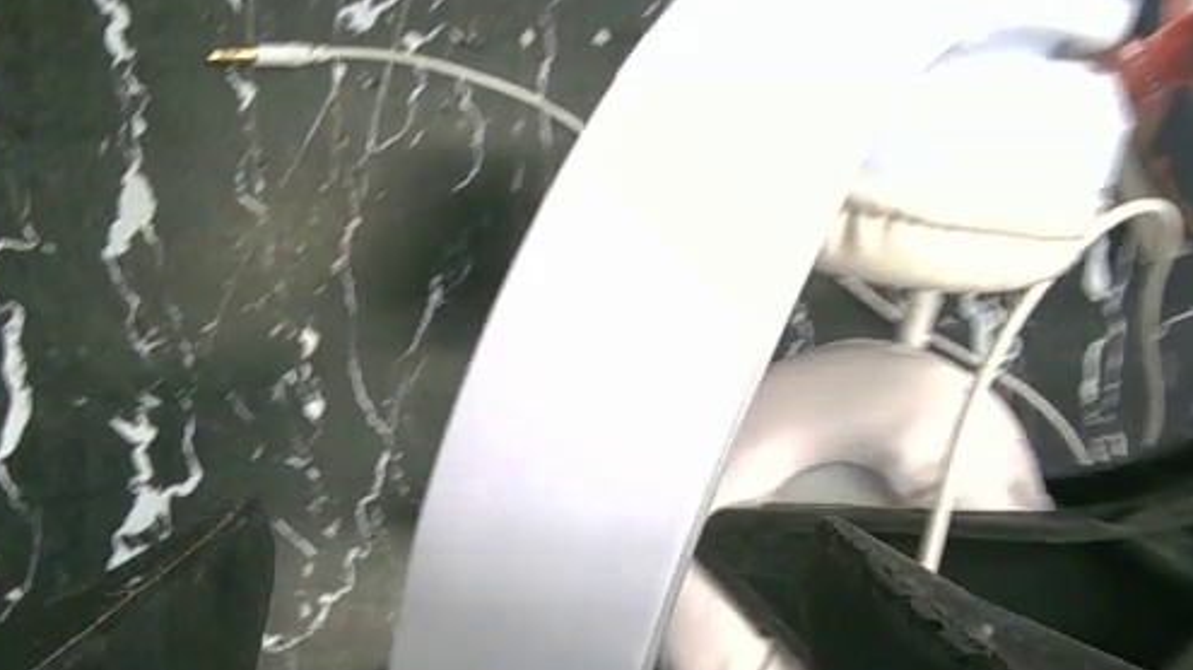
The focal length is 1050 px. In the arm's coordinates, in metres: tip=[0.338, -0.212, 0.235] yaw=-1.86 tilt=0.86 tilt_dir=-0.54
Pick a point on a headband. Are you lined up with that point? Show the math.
Headband: at (603, 377)
Spot straight below the gripper: (528, 533)
Offset right in the picture ~ -0.001 m
Offset up in the picture ~ 0.023 m
Picture right, in the arm's axes = (cos(yaw), sin(yaw)) = (cos(-1.86), sin(-1.86)) = (-0.285, -0.958)
Picture up, in the arm's axes = (-sin(yaw), cos(yaw)) = (0.958, -0.285)
Move = offset right * picture right + offset up * picture up = -0.001 * (-0.285, -0.958) + 0.023 * (0.958, -0.285) = (0.022, -0.006) m
Target = tip + move = (0.338, -0.212) + (0.022, -0.006) = (0.360, -0.218) m
Length of the move = sqrt(0.022**2 + (-0.006)**2) = 0.023 m
Lined up (within 0.02 m)? 0.023 >= 0.02, so no
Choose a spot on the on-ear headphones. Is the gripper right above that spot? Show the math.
On-ear headphones: at (989, 184)
Spot straight below the gripper: (528, 533)
Offset right in the picture ~ 0.060 m
Offset up in the picture ~ 0.048 m
Picture right, in the arm's axes = (cos(yaw), sin(yaw)) = (cos(-1.86), sin(-1.86)) = (-0.285, -0.958)
Picture up, in the arm's axes = (-sin(yaw), cos(yaw)) = (0.958, -0.285)
Move = offset right * picture right + offset up * picture up = 0.060 * (-0.285, -0.958) + 0.048 * (0.958, -0.285) = (0.029, -0.071) m
Target = tip + move = (0.338, -0.212) + (0.029, -0.071) = (0.367, -0.283) m
Length of the move = sqrt(0.029**2 + (-0.071)**2) = 0.077 m
Lined up (within 0.02 m)? 0.077 >= 0.02, so no
